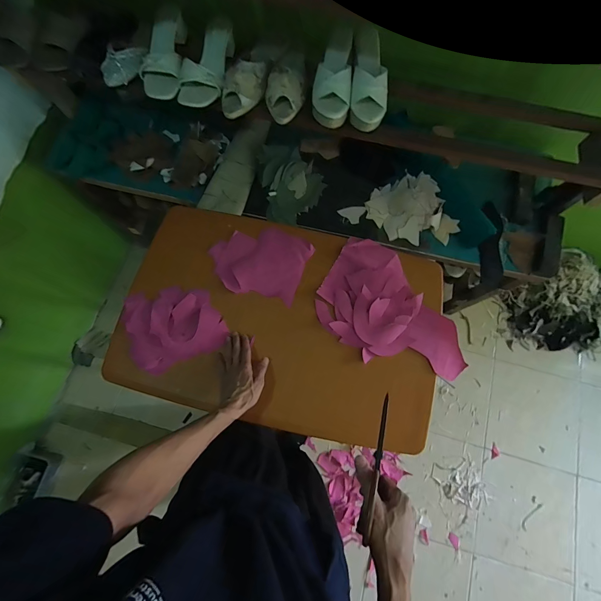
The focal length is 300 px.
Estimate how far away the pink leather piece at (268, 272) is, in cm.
75.4
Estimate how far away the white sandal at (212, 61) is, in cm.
69.6
